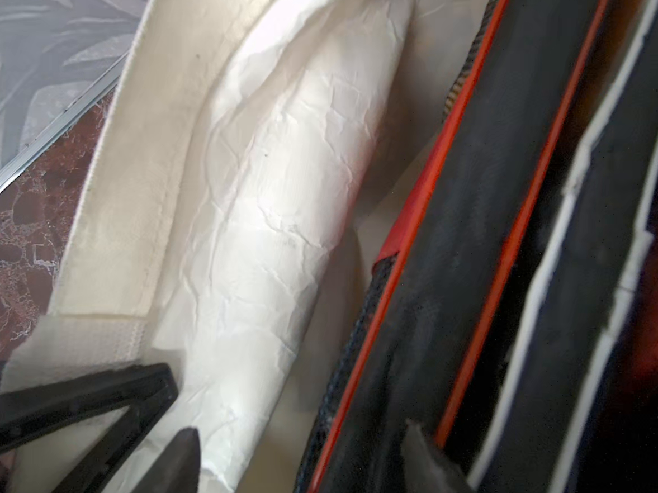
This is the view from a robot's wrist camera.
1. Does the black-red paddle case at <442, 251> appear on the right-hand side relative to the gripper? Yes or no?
Yes.
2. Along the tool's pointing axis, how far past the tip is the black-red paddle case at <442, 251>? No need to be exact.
3 cm more.
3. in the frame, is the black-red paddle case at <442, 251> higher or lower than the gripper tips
In the frame, the black-red paddle case at <442, 251> appears higher than the gripper tips.
